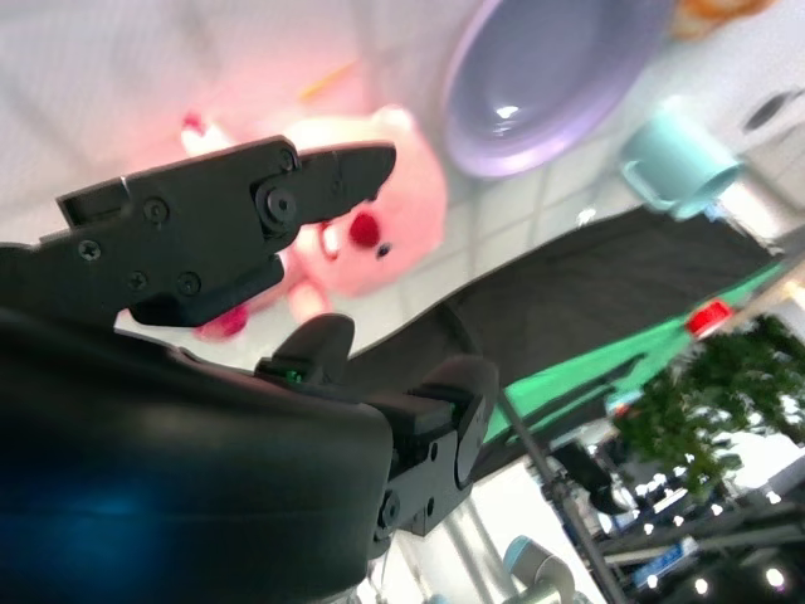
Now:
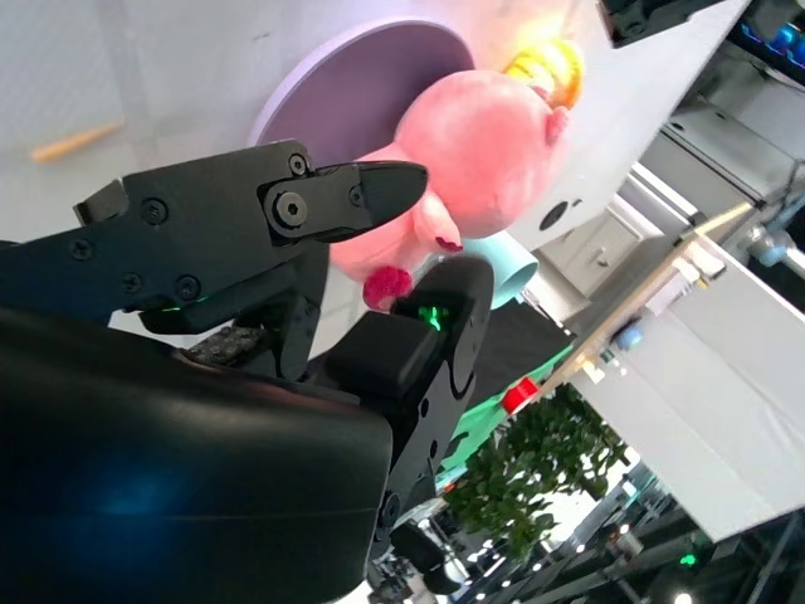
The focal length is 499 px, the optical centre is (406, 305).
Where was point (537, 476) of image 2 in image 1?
[724, 414]
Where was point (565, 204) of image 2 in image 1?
[782, 97]
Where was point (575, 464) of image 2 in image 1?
[774, 406]
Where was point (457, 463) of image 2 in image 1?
[630, 387]
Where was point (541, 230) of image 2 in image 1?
[746, 131]
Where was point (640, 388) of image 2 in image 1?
out of view
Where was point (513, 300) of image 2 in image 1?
[702, 214]
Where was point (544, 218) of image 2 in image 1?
[753, 114]
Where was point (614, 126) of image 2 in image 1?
out of view
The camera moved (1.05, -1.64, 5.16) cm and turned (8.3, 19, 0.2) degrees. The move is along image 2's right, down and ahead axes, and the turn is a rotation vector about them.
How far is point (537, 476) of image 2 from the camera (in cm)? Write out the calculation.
Same point in image 1: (724, 414)
Lens distortion: small
Without the rotation = (724, 414) rotated by (-8.3, -19, -0.2) degrees = (534, 472)
Shift in y = 472 − 476 = -4 px, too small to triangulate
Depth ≈ 383.4 cm
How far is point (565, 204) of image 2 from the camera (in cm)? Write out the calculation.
Same point in image 1: (782, 97)
Lens distortion: small
Without the rotation = (782, 97) rotated by (-8.3, -19, -0.2) degrees = (558, 202)
Shift in x = 558 − 565 = -7 px, too small to triangulate
Depth ≈ 75.8 cm
